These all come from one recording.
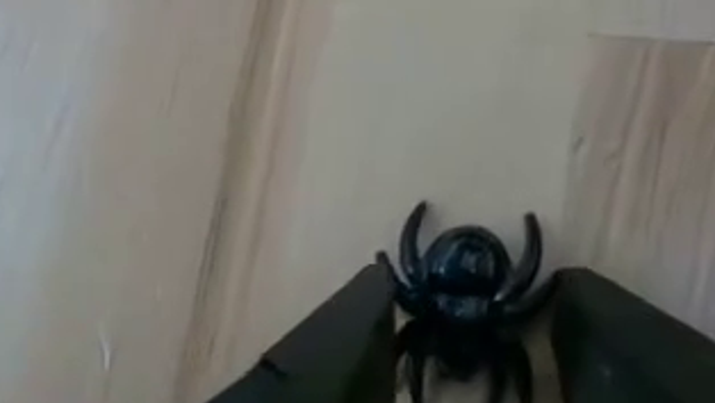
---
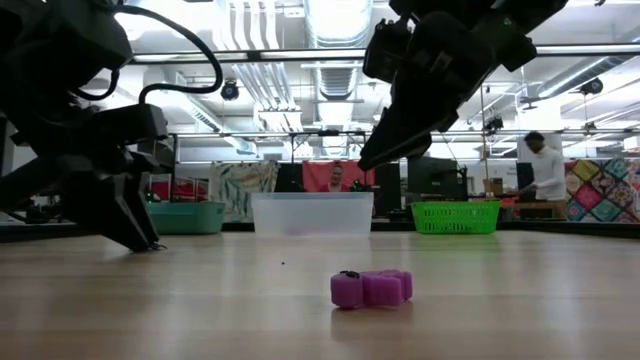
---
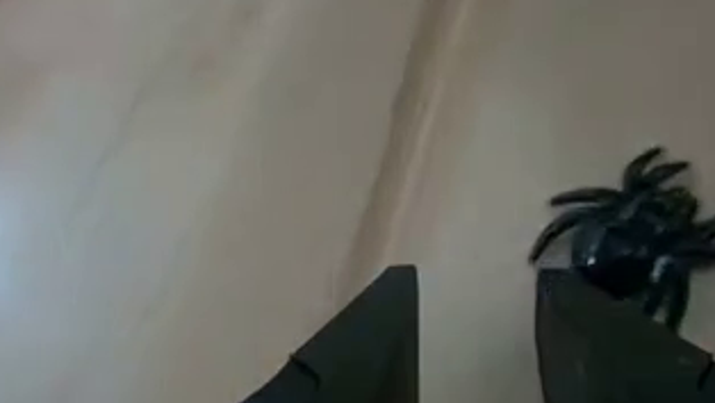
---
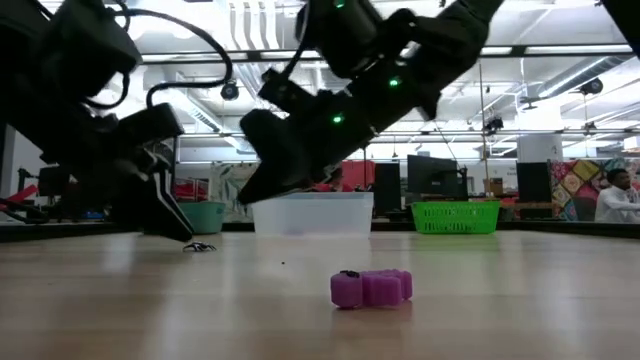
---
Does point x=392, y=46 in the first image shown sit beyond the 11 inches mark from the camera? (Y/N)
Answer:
N.
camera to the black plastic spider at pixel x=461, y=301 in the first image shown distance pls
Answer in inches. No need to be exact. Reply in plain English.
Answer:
The black plastic spider at pixel x=461, y=301 in the first image shown appears at a camera distance of 4 inches.
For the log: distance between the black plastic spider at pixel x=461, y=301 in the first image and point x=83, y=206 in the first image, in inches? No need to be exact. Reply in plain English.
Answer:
The direct distance between the black plastic spider at pixel x=461, y=301 in the first image and point x=83, y=206 in the first image works out to 3 inches.
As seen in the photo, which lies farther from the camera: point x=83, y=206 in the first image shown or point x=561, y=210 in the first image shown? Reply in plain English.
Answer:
Ranking point x=83, y=206 in the first image shown and point x=561, y=210 in the first image shown by depth, the farther comes out as point x=83, y=206 in the first image shown.
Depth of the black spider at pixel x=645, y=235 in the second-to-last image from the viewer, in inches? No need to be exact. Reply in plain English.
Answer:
From where the picture was taken, the black spider at pixel x=645, y=235 in the second-to-last image is about 5 inches away.
